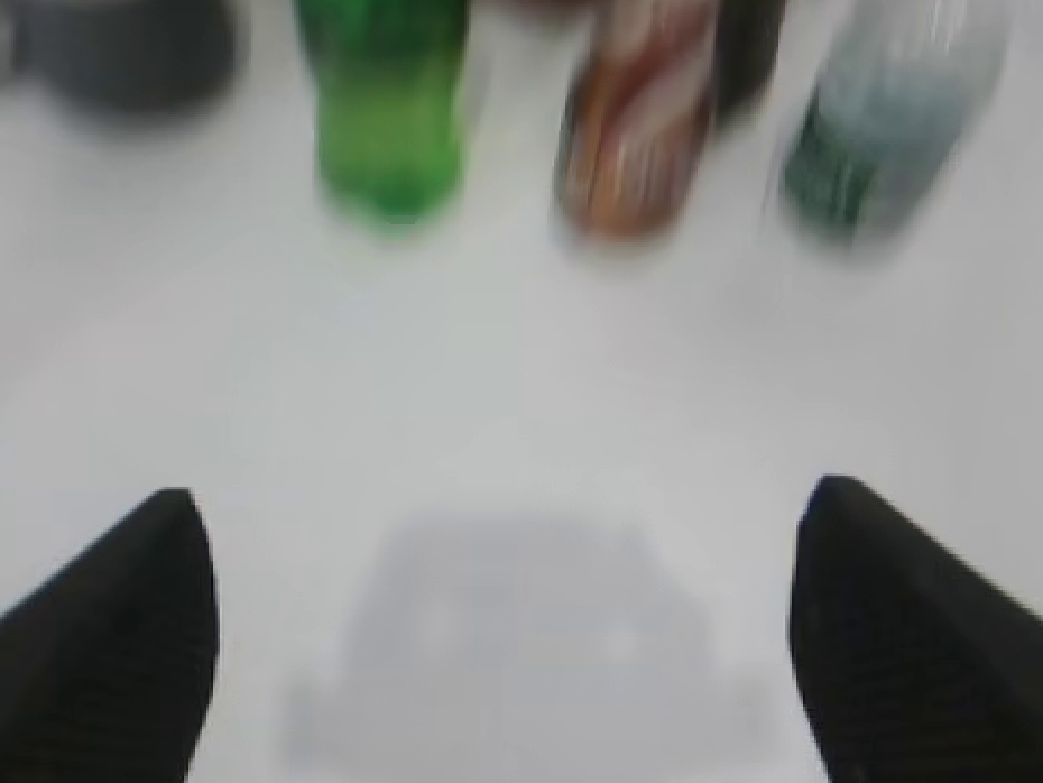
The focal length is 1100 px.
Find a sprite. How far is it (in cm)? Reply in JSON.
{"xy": [380, 12], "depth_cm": 35.4}
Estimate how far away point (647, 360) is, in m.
0.422
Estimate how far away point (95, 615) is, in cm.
9.1
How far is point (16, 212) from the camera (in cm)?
44.3
